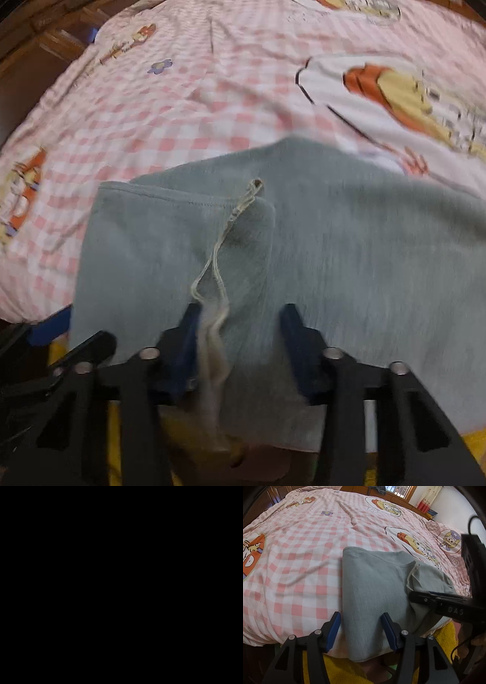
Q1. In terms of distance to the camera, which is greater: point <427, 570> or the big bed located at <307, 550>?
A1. Point <427, 570>.

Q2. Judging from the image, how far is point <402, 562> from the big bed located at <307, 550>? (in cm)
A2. 21.6 cm.

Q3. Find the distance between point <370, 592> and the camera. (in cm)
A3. 12.8 cm.

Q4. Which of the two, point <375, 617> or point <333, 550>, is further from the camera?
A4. Point <333, 550>.

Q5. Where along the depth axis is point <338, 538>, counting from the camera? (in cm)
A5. 19.8 cm.

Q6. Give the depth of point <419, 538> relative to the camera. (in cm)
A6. 44.2 cm.

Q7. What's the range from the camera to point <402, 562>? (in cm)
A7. 20.0 cm.

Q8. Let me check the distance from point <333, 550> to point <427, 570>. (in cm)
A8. 25.9 cm.

